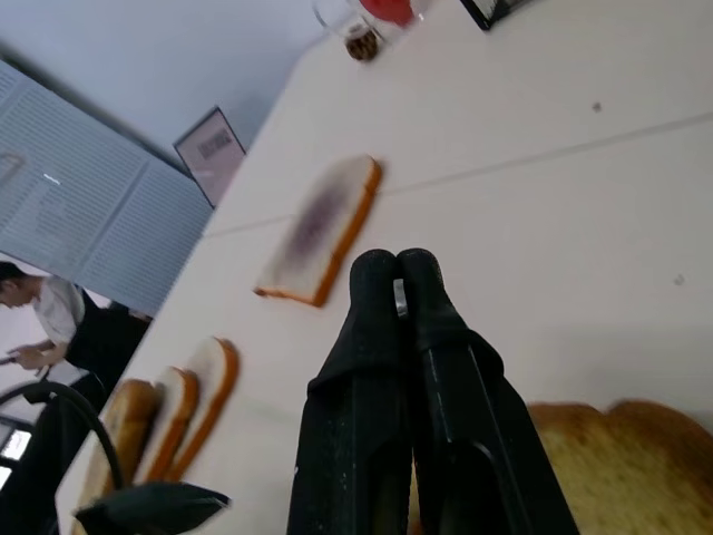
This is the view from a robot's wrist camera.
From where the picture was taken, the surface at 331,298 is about 32.3 cm away.
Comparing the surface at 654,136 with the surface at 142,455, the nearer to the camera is the surface at 654,136.
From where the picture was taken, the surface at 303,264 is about 35.8 cm away.
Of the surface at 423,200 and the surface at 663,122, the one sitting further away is the surface at 423,200.
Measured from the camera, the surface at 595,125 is 22.1 cm away.
